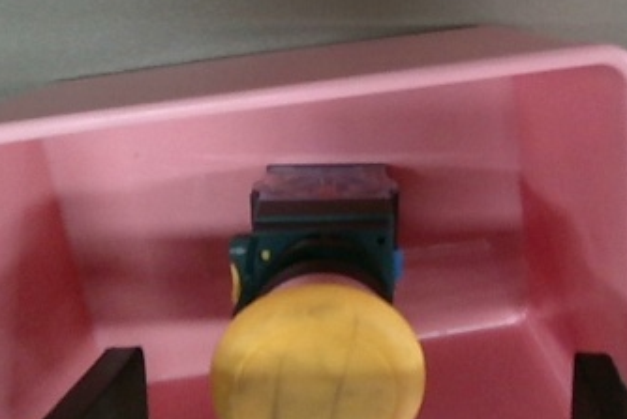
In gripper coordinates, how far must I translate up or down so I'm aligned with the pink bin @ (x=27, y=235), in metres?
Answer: You'd move 0.027 metres up.
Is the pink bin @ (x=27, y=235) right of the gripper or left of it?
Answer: Left, judging by the image.
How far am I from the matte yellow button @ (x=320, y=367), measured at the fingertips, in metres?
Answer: Looks like 0.041 metres.
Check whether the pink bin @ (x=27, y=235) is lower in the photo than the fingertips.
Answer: No.
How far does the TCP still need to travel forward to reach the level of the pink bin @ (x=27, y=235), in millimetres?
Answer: Looks like 16 millimetres.
